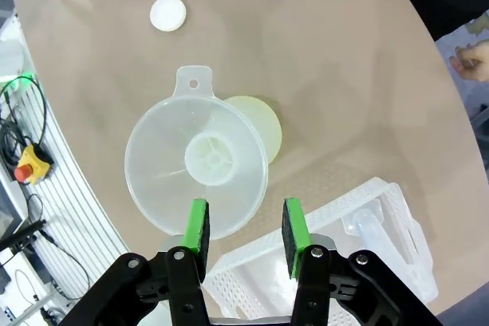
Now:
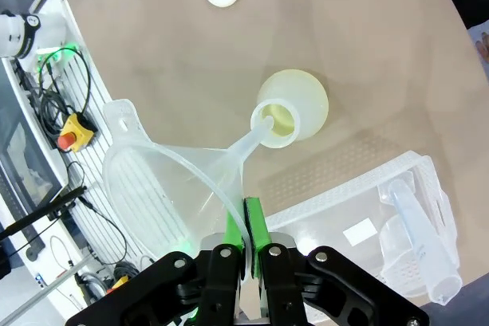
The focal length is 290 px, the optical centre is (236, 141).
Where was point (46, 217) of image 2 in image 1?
[9, 249]
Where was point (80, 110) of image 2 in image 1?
[37, 141]
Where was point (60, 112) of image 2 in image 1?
[18, 143]
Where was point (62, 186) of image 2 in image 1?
[22, 220]
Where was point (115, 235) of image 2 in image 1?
[77, 270]
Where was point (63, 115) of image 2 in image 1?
[21, 146]
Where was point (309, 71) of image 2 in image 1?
[259, 96]
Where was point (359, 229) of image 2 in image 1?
hidden
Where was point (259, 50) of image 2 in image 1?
hidden
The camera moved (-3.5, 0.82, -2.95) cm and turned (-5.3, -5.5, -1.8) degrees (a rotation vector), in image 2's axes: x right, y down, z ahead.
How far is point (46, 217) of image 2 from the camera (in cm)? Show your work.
In image 1: (9, 249)
Lens distortion: too large to triangulate
Depth by eye ≈ 83.9 cm
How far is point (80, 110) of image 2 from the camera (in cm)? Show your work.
In image 1: (37, 141)
Lens distortion: too large to triangulate
Depth by eye ≈ 74.0 cm
